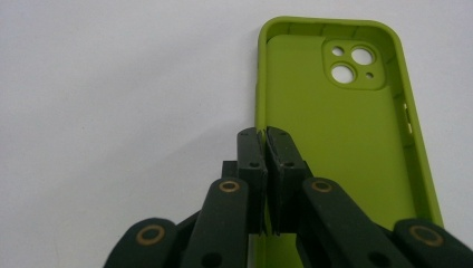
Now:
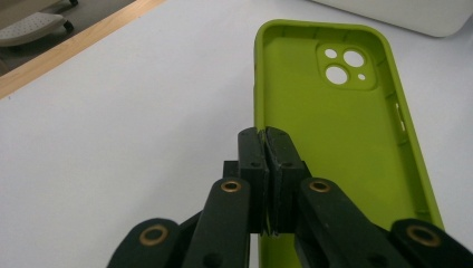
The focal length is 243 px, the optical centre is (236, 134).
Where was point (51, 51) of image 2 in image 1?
out of view
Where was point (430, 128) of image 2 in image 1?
out of view
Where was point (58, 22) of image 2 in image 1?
out of view
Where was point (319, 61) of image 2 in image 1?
moved
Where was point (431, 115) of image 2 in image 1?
out of view
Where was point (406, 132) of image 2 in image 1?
moved
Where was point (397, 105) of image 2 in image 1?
moved
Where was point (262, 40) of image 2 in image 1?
moved
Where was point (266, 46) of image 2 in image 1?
moved
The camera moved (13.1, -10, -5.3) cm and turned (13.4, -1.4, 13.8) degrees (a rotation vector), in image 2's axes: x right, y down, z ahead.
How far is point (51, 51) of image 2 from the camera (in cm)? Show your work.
Same point in image 1: out of view, so can't triangulate
Depth by eye ≈ 39.6 cm
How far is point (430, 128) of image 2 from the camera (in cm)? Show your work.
Same point in image 1: out of view, so can't triangulate
Depth by eye ≈ 21.3 cm
